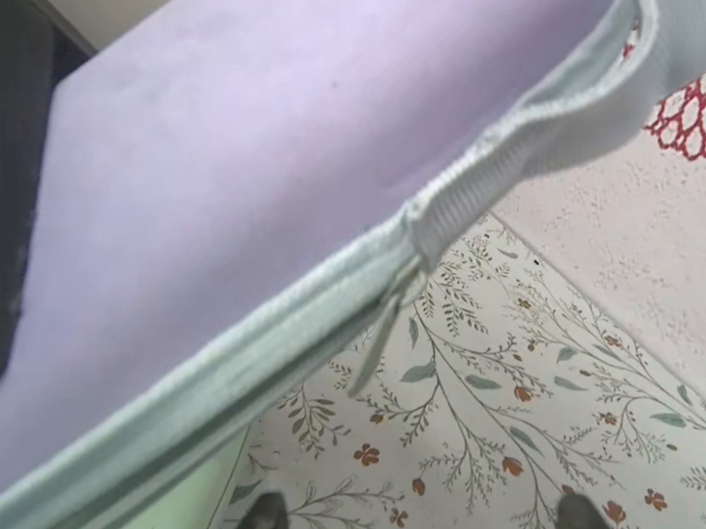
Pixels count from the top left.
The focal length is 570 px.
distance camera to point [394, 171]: 9.5cm
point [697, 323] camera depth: 54.8cm
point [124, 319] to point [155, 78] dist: 4.5cm
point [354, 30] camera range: 10.0cm
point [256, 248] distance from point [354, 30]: 4.0cm
